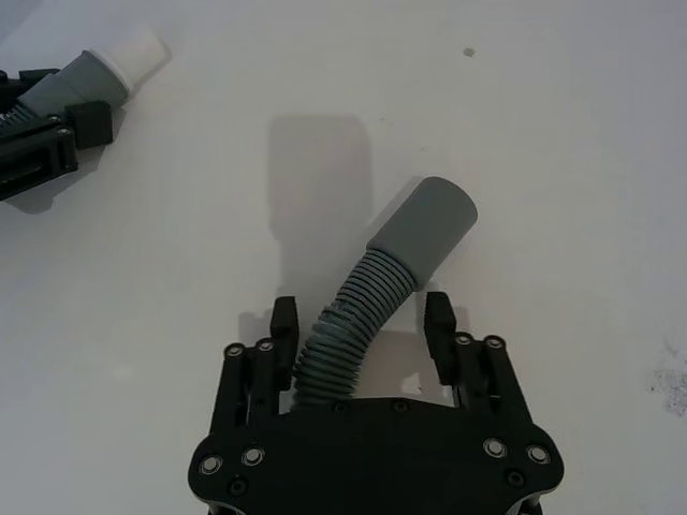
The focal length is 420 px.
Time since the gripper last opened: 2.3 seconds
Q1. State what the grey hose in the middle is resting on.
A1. A white surface

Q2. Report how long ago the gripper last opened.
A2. The gripper last opened 2.3 seconds ago.

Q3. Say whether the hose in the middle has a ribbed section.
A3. Yes, it does.

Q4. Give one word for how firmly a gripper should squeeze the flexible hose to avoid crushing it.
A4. Gently

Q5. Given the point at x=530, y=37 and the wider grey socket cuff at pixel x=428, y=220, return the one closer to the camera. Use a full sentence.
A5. In the depth comparison of the point at x=530, y=37 and the wider grey socket cuff at pixel x=428, y=220, the closer one is the wider grey socket cuff at pixel x=428, y=220.

